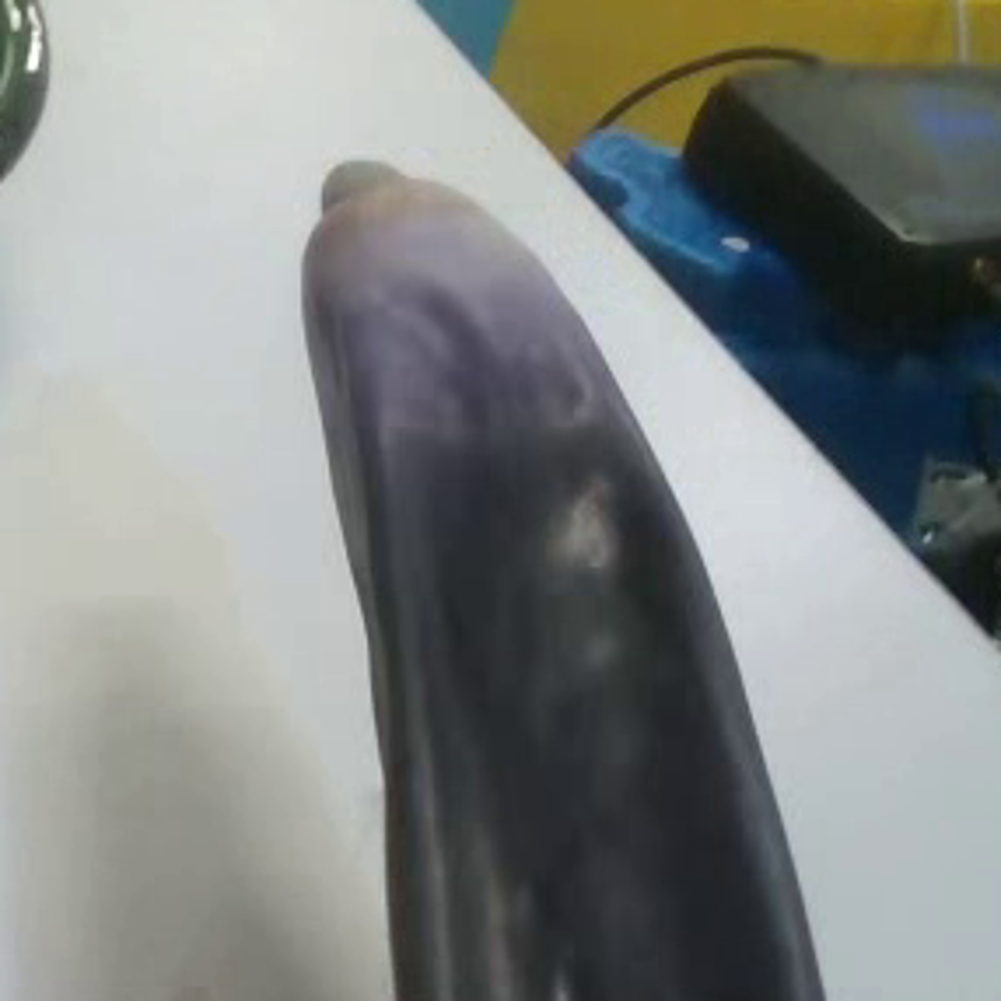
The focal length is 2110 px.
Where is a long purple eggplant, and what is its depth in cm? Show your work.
Pixel: (610, 995)
Endpoints: (390, 857), (772, 808)
Apparent span = √((772 − 390)² + (857 − 808)²) = 385 px
Physical span ≈ 2.9 cm
Distance = focal length × physical span ÷ apparent span = 2110 × 2.9 ÷ 385 = 15.9 cm
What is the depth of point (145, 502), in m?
0.323
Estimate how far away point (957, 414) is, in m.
0.985
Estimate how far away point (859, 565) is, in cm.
36.0
